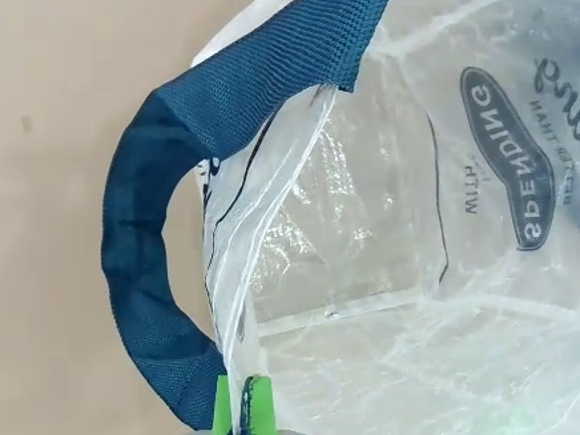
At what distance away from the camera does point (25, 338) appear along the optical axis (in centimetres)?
34.5

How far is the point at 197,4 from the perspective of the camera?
0.38 meters

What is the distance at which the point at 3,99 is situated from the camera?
33.4 cm

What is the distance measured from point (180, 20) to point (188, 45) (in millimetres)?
24

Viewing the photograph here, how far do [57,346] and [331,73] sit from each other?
1.108 ft

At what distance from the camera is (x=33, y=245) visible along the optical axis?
34.6 cm

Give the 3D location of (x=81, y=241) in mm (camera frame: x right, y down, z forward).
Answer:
(-166, 16, 358)

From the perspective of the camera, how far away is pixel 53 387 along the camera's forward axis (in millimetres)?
352

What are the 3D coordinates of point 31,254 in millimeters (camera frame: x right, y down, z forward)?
(-207, 25, 346)

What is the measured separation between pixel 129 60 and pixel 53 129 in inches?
3.24

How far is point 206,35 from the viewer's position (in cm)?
38.1

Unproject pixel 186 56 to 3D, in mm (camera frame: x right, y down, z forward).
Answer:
(-83, -135, 378)

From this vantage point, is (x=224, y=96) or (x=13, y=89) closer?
(x=224, y=96)

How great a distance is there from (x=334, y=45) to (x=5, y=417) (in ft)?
1.31

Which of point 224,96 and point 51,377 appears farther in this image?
point 51,377

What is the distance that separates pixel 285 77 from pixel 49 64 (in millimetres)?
304

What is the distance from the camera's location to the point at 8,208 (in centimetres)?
33.9

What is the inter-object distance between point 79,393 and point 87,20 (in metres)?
0.31

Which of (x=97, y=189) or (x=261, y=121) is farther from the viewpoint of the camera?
(x=97, y=189)

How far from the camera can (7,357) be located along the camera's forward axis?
33.9cm

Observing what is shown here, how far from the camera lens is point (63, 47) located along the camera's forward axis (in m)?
0.35
